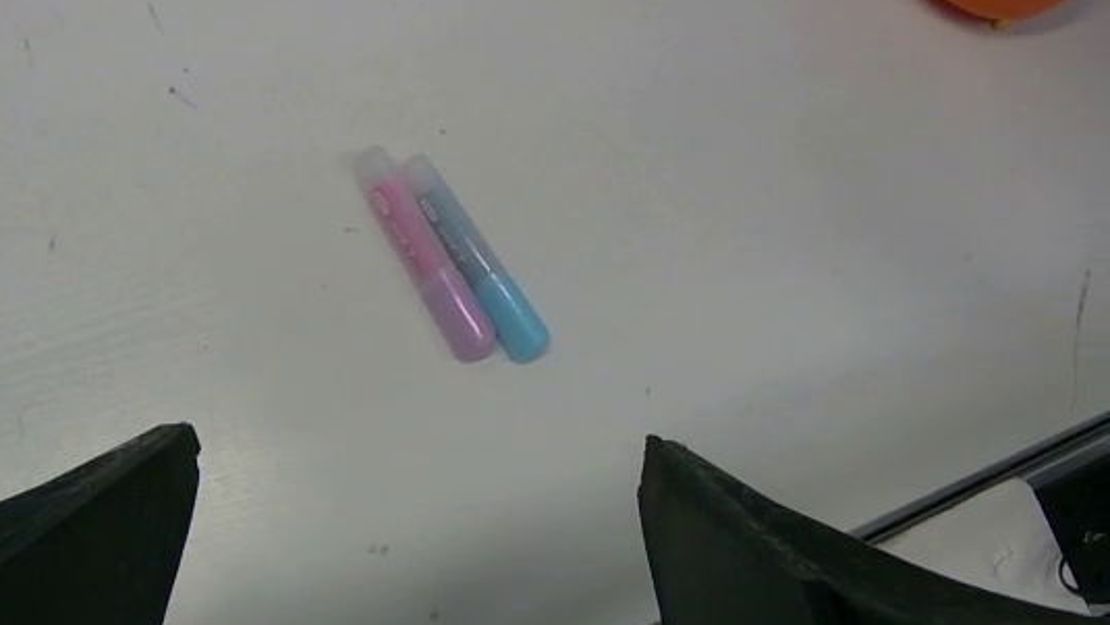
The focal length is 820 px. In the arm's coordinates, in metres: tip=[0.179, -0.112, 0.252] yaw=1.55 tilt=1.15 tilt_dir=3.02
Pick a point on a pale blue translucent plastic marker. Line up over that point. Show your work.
Pale blue translucent plastic marker: pixel (521, 331)
Where the gripper would land: (314, 524)
Offset right in the image ~ 0.096 m
Offset up in the image ~ 0.095 m
Image right, in the arm's axes = (cos(yaw), sin(yaw)) = (cos(1.55), sin(1.55)) = (0.021, 1.000)
Image up, in the arm's axes = (-sin(yaw), cos(yaw)) = (-1.000, 0.021)
Move = offset right * image right + offset up * image up = 0.096 * (0.021, 1.000) + 0.095 * (-1.000, 0.021) = (-0.093, 0.098) m
Target = tip + move = (0.179, -0.112) + (-0.093, 0.098) = (0.086, -0.014) m
Distance to move = sqrt((-0.093)**2 + 0.098**2) = 0.135 m
Already lined up (within 0.02 m)? 0.135 >= 0.02, so no
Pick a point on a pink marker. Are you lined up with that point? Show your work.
Pink marker: pixel (449, 297)
Where the gripper would land: (314, 524)
Offset right in the image ~ 0.060 m
Offset up in the image ~ 0.109 m
Image right, in the arm's axes = (cos(yaw), sin(yaw)) = (cos(1.55), sin(1.55)) = (0.021, 1.000)
Image up, in the arm's axes = (-sin(yaw), cos(yaw)) = (-1.000, 0.021)
Move = offset right * image right + offset up * image up = 0.060 * (0.021, 1.000) + 0.109 * (-1.000, 0.021) = (-0.108, 0.062) m
Target = tip + move = (0.179, -0.112) + (-0.108, 0.062) = (0.071, -0.050) m
Distance to move = sqrt((-0.108)**2 + 0.062**2) = 0.125 m
Lined up (within 0.02 m)? 0.125 >= 0.02, so no
